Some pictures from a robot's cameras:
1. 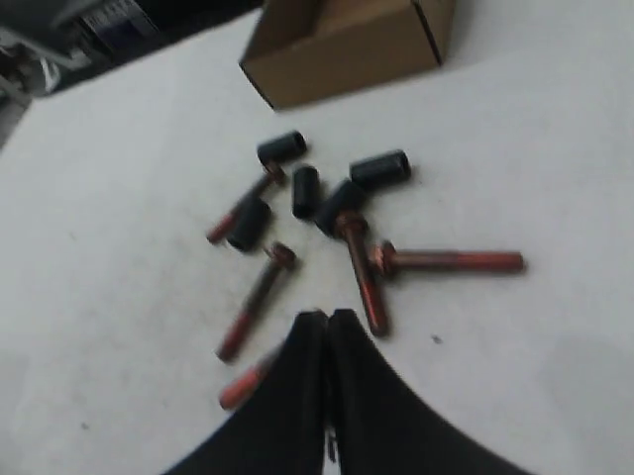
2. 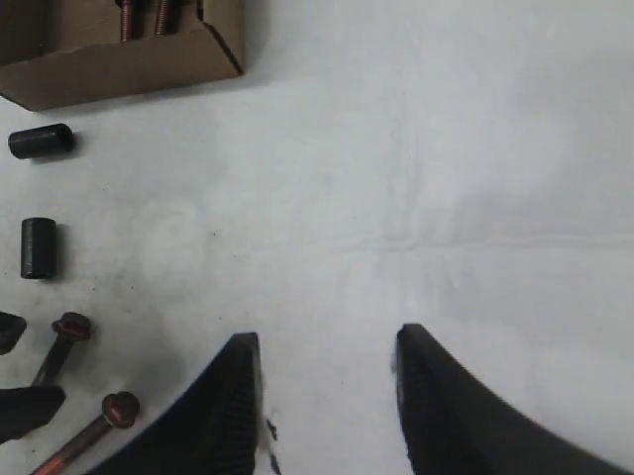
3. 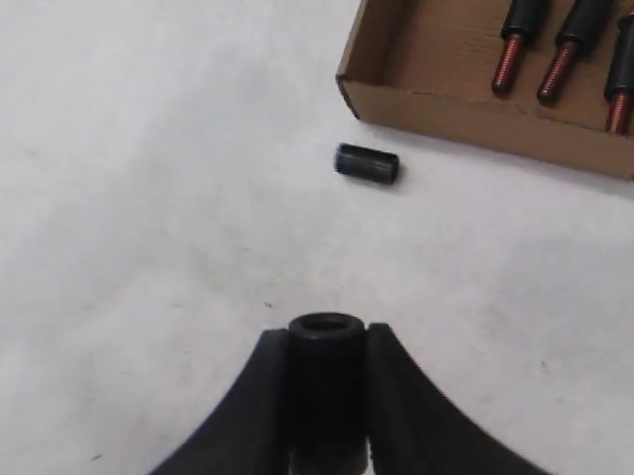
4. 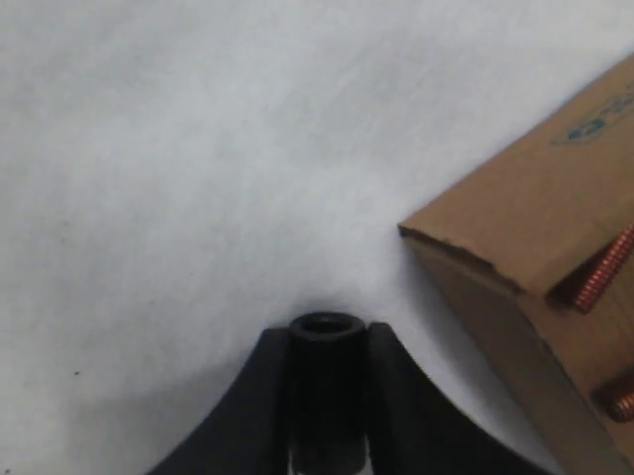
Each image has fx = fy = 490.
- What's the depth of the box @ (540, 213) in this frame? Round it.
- around 3 inches
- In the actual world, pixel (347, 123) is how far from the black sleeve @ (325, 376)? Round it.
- around 2 inches
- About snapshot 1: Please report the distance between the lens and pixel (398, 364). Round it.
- around 9 inches
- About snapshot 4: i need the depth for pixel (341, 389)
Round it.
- around 4 inches
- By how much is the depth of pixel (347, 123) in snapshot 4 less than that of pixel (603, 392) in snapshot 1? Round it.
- 3 inches
